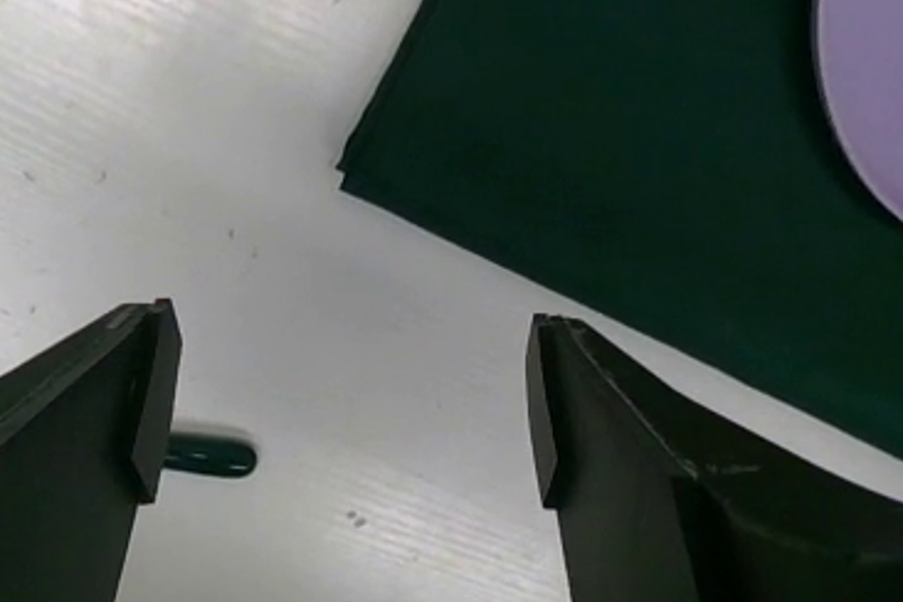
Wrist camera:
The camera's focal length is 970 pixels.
The TCP must translate sideways to align with the dark green handle at pixel column 206, row 455, by 2.6 inches left.
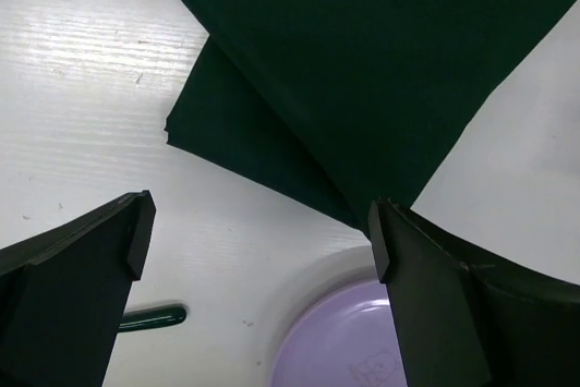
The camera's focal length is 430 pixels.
The TCP must translate sideways to align with the dark green handle at pixel column 165, row 316, by 3.2 inches left.
